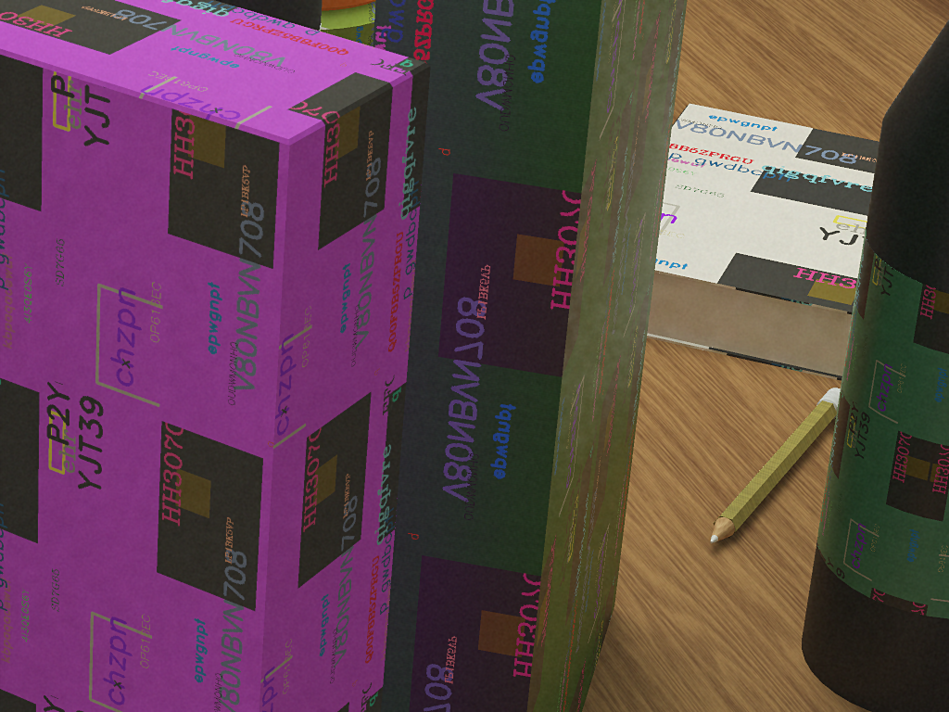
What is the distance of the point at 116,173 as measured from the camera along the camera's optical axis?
57.0 centimetres

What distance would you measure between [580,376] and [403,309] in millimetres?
146

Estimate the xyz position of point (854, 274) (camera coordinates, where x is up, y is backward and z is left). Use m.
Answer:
(0.032, -1.142, -0.149)

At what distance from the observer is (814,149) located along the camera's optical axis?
1.25m

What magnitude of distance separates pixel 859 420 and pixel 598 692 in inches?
4.76

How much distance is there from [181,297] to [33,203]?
3.8 cm

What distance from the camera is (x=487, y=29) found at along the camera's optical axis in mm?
670

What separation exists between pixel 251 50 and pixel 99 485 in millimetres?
96

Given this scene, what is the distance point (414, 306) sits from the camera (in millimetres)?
706

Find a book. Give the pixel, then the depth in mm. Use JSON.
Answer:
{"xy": [761, 239], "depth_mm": 1164}

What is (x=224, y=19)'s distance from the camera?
1.962ft

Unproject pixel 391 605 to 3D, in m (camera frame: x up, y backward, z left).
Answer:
(-0.064, -0.746, 0.021)

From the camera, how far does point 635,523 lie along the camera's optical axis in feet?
3.34

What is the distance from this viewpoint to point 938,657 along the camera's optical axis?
910 mm

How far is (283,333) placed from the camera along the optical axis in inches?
22.27

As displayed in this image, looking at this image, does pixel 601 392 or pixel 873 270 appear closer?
pixel 601 392

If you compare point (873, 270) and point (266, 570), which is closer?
point (266, 570)

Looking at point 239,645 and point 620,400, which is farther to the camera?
point 620,400
